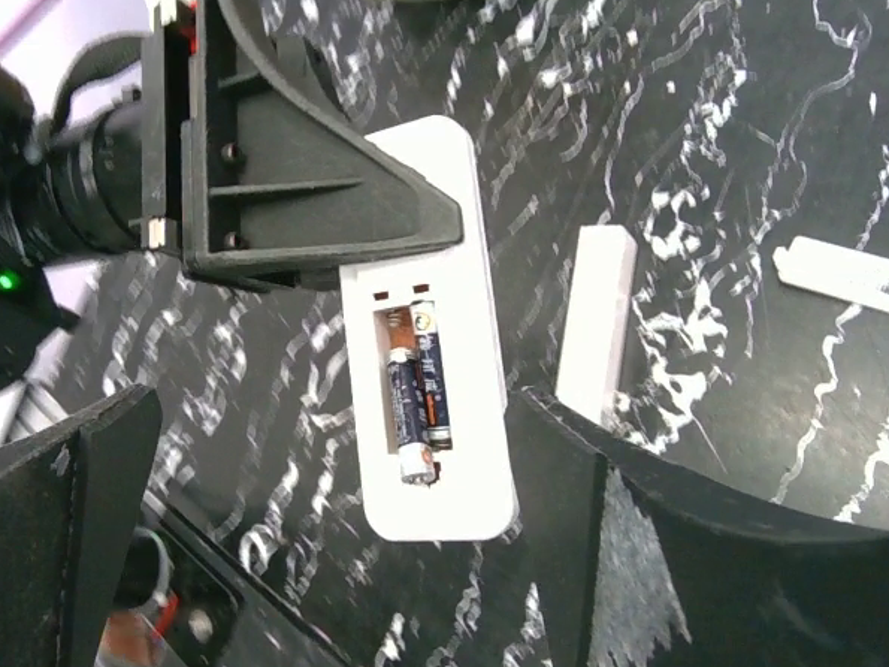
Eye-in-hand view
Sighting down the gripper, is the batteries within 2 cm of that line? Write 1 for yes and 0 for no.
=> 0
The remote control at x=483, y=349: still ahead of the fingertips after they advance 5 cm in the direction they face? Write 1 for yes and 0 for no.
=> 0
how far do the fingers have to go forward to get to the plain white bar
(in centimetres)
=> 14.2 cm
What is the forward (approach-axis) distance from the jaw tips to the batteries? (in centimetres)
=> 3.0 cm
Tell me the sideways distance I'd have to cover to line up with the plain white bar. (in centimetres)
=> 13.9 cm right
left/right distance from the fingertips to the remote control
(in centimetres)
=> 4.4 cm right
